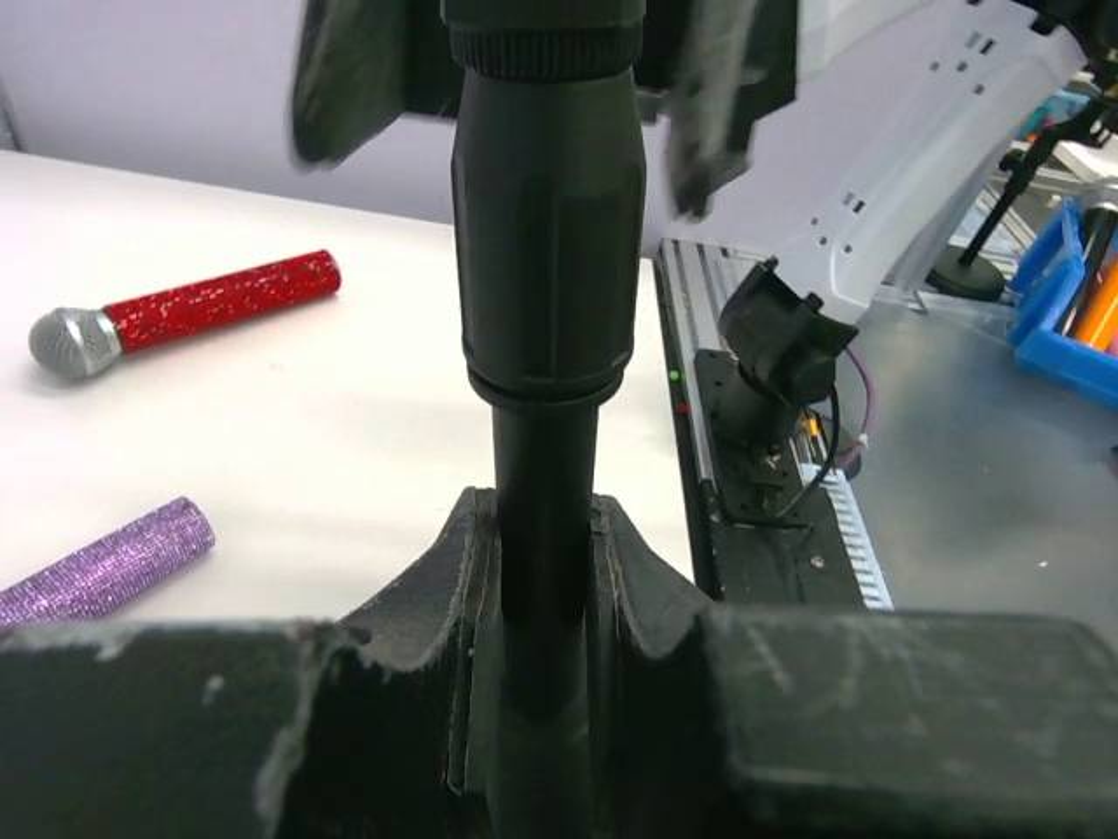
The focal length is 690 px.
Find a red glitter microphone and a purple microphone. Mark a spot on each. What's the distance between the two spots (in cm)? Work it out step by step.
Red glitter microphone: at (75, 341), depth ≈ 47.1 cm
Purple microphone: at (114, 568), depth ≈ 37.3 cm
Gap across the image ≈ 16.4 cm
Depth gap = 47.1 - 37.3 = 9.8 cm
Total distance = sqrt(gap across the image^2 + depth gap^2) = sqrt(16.4^2 + 9.8^2) = 19.1 cm
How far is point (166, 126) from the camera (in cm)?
71.0
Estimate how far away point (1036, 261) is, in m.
0.806
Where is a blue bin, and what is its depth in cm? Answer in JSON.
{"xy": [1050, 275], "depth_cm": 70.9}
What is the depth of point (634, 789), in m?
0.065
